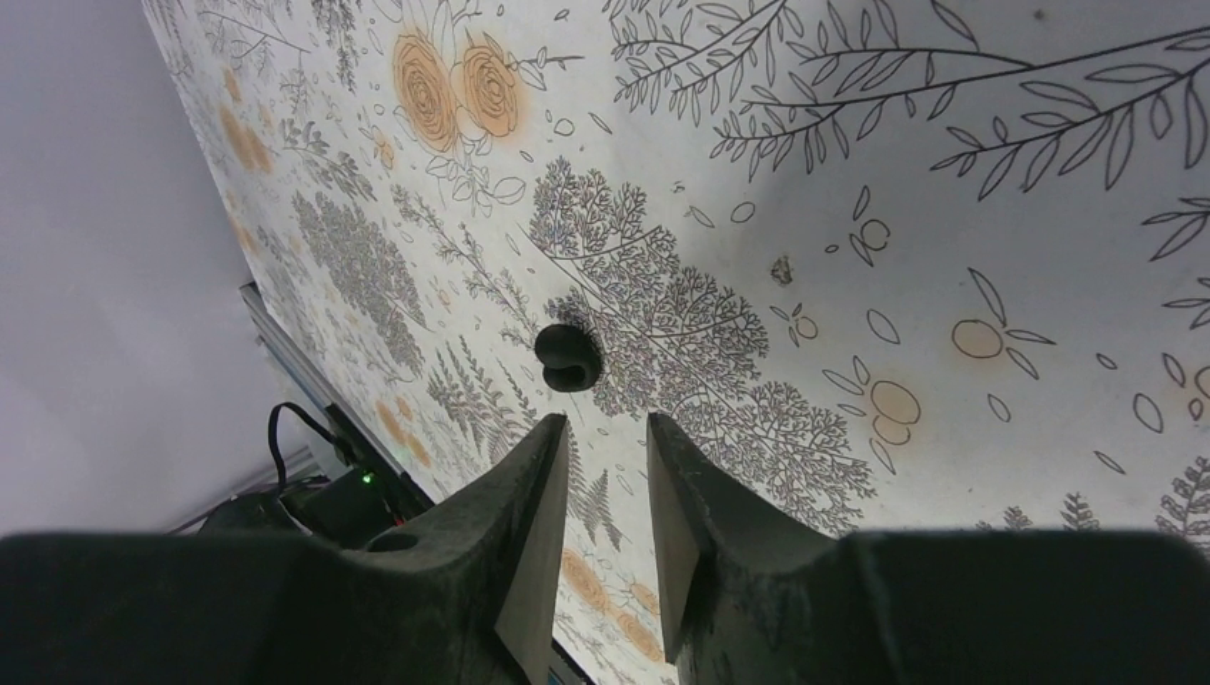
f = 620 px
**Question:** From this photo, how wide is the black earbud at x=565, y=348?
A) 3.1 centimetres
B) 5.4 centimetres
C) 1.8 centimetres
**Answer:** C

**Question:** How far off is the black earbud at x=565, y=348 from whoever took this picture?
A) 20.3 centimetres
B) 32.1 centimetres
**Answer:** A

